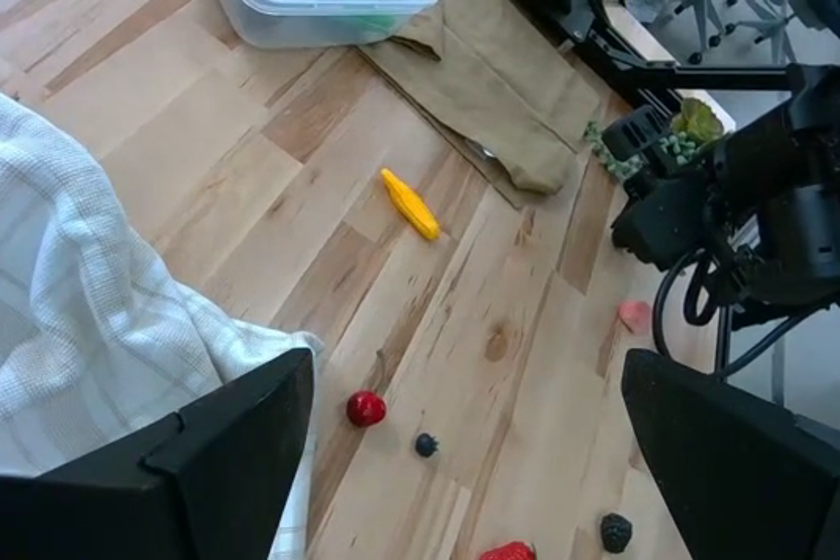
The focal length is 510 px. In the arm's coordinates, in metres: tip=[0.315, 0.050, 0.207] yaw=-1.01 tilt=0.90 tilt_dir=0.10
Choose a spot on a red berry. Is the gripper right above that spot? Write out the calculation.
Red berry: at (365, 407)
Where the gripper would land: (257, 463)
Error right in the image ≈ 0.056 m
Error up in the image ≈ 0.035 m
Image right, in the arm's axes = (cos(yaw), sin(yaw)) = (cos(-1.01), sin(-1.01)) = (0.532, -0.847)
Image up, in the arm's axes = (-sin(yaw), cos(yaw)) = (0.847, 0.532)
Move = error right × image right + error up × image up = 0.056 × (0.532, -0.847) + 0.035 × (0.847, 0.532) = (0.059, -0.029) m
New position = tip + move = (0.315, 0.050) + (0.059, -0.029) = (0.374, 0.021) m
Length of the move = √(0.059² + (-0.029)²) = 0.066 m
Lined up (within 0.02 m)? 0.066 ≥ 0.02, so no
